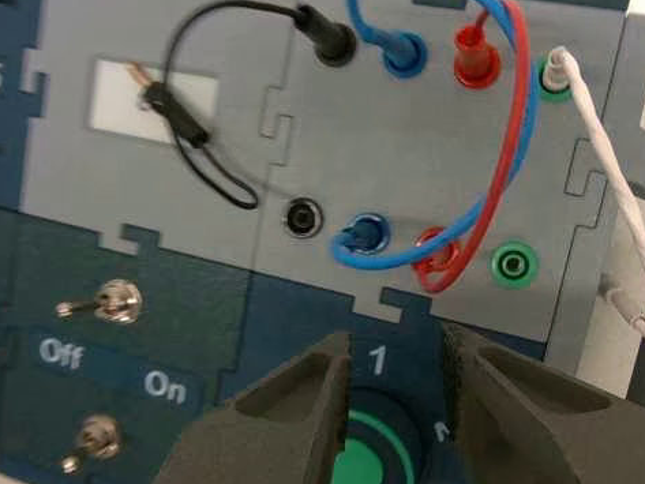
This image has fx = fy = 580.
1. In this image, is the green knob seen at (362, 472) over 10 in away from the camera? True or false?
false
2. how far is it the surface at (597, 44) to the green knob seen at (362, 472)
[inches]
approx. 5.6 in
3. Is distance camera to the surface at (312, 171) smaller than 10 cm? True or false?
false
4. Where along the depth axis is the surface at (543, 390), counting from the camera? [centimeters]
approx. 9.8 cm
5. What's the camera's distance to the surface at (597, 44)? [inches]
approx. 6.4 in
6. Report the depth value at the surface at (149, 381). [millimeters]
approx. 217 mm
